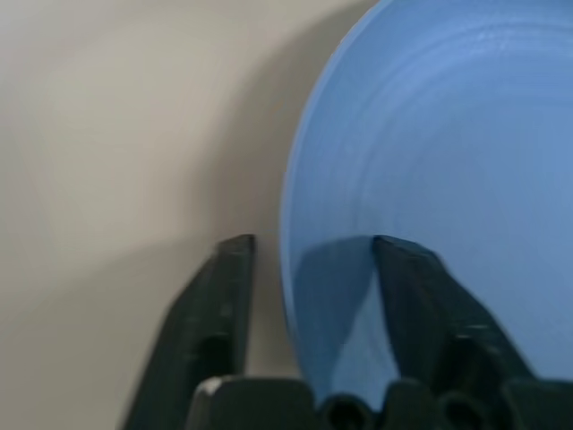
quick check: the blue plate at 447,180 or the spot at pixel 455,414 closer to cam?
spot at pixel 455,414
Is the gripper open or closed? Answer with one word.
Open
5.1 centimetres — is the spot at pixel 440,74 closer than that to the camera?
no
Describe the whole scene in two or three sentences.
A smooth, round blue object that looks like a plate is partly in view on a plain, pale surface. Two dark gripper fingers reach up from the bottom of the photo, one on each side of the object's rim. Soft shadows fall across the surface and the object.
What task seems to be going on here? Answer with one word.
Grasping
